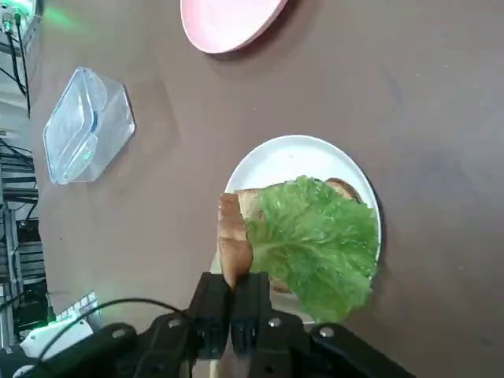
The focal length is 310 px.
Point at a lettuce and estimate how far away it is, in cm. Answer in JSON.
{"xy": [319, 245], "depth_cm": 25.8}
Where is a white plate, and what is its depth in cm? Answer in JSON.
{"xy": [295, 154], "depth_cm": 31.8}
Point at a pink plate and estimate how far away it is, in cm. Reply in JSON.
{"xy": [230, 22], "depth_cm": 38.8}
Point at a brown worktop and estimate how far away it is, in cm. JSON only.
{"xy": [441, 94], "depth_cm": 24.3}
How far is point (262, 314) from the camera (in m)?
0.109
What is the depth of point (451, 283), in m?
0.232
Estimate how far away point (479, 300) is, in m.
0.221
